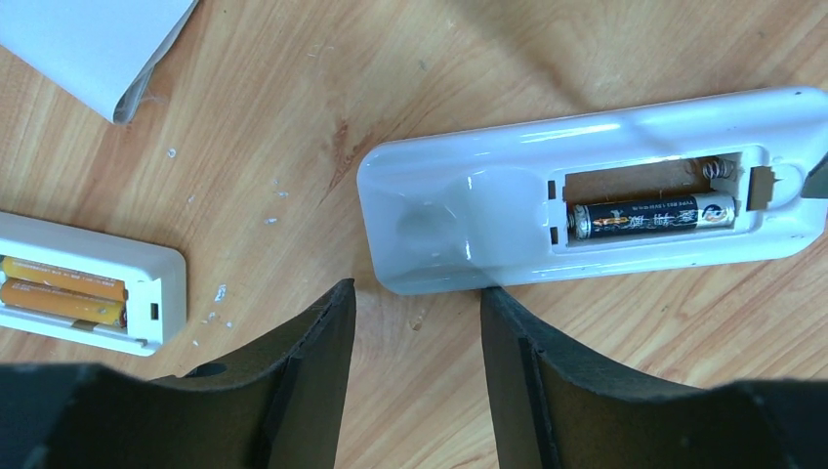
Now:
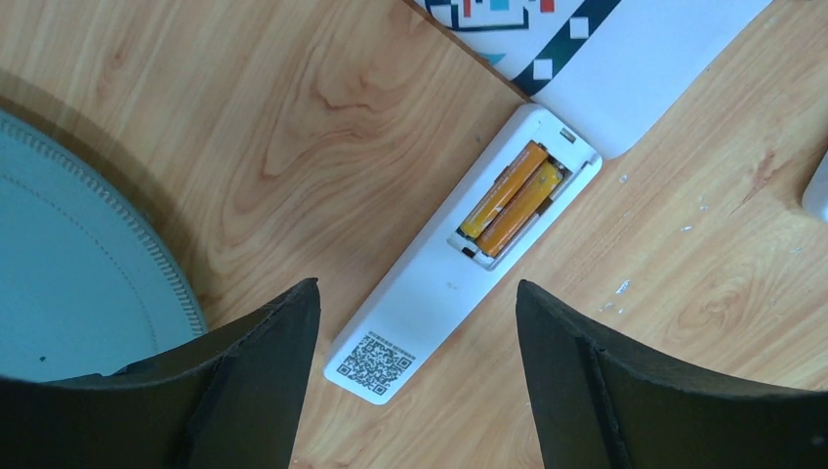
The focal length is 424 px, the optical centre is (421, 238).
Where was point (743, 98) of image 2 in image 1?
[281, 49]
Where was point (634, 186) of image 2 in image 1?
[187, 163]
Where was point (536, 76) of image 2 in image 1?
out of view
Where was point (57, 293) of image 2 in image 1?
out of view
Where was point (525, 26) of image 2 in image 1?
out of view
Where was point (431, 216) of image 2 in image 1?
out of view
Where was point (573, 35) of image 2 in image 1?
out of view
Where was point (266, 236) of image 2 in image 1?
out of view
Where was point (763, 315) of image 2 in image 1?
[410, 342]
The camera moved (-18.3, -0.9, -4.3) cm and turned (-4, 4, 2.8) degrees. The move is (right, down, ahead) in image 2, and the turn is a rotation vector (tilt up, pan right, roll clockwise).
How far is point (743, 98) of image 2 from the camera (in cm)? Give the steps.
Same point in image 1: (281, 49)
Lens distortion: small
Corrected for the turn = (281, 49) rotated by (4, -4, -2.8) degrees = (231, 15)
Shift in x = 231 - 743 = -512 px
Pixels from centre = 231 - 421 = -190 px
Depth = (focal length · move right - pixels from centre · move ahead) / shift = (424 · (-18.3) - (-190) · (-4.3)) / (-512) = (-7759.2 - 817) / (-512) = -8576.2 / (-512) = 16.8 cm
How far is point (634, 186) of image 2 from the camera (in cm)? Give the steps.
Same point in image 1: (187, 163)
Lens distortion: small
Corrected for the turn = (187, 163) rotated by (4, -4, -2.8) degrees = (139, 141)
Shift in x = 139 - 634 = -495 px
Pixels from centre = 139 - 421 = -282 px
Depth = (focal length · move right - pixels from centre · move ahead) / shift = (424 · (-18.3) - (-282) · (-4.3)) / (-495) = (-7759.2 - 1212.6) / (-495) = -8971.8 / (-495) = 18.1 cm
